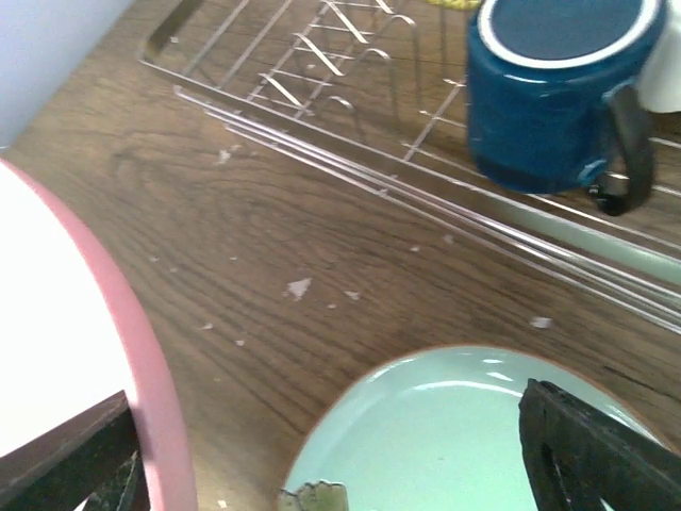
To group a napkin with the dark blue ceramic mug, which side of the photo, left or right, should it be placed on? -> right
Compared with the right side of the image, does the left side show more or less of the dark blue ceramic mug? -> less
